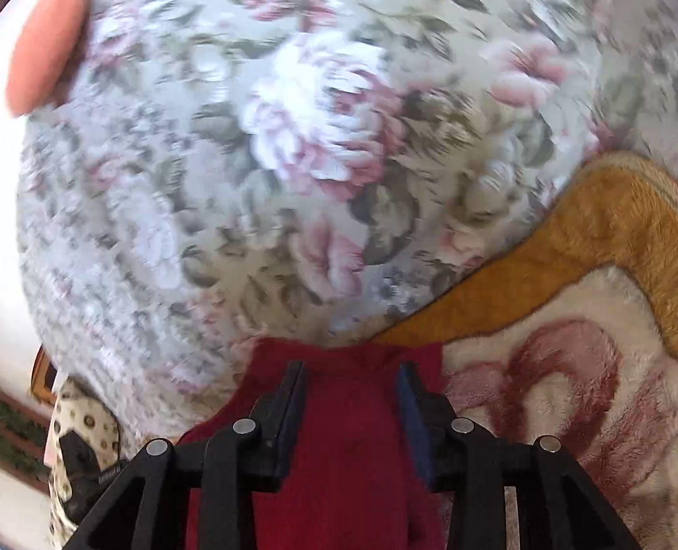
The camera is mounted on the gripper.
Operator: What depth would a depth sensor at the camera report for pixel (356, 205)? Answer in cm.
Robot: About 21.3 centimetres.
Operator: i need the depth for pixel (451, 64)
Answer in cm.
Robot: About 15.0 centimetres.
Operator: I want to know how far pixel (118, 165) is from the camera. Answer in cm.
Robot: About 23.1 centimetres.
Operator: Check whether the distance from the camera to pixel (323, 166) exceeds 10 centimetres. Yes or no?
Robot: Yes.
